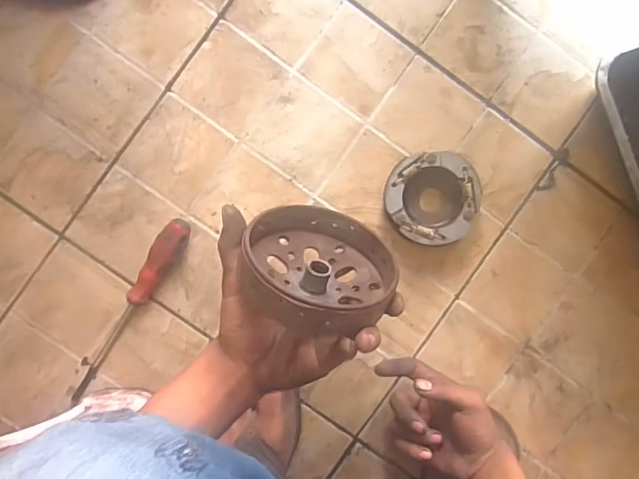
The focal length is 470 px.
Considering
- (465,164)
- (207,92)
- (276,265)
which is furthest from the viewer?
(207,92)

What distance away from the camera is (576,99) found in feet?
1.68

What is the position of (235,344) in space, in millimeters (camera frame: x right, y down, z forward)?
(-61, 80, 363)

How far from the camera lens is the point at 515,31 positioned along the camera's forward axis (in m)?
0.52

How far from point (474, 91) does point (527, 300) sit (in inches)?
9.90

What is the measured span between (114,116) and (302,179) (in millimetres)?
219

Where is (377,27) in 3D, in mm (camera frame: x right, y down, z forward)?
(69, -241, 534)

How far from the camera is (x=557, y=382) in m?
0.52

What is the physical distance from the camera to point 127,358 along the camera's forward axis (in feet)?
1.82

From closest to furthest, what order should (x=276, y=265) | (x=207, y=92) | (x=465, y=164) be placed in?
(x=276, y=265) → (x=465, y=164) → (x=207, y=92)

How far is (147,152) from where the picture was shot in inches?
21.89

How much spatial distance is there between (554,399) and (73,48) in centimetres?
67.9

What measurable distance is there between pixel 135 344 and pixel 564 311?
1.624ft

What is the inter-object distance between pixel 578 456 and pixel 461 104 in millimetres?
439

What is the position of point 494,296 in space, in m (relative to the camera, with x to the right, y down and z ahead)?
(0.205, 0.066, 0.521)

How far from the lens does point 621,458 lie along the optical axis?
0.51 metres

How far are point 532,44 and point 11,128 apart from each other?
590 millimetres

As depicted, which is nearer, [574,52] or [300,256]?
[300,256]

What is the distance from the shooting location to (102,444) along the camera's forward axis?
18.3 centimetres

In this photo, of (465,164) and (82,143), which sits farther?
(82,143)

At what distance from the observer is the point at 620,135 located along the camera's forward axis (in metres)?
0.47

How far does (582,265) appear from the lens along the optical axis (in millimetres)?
518
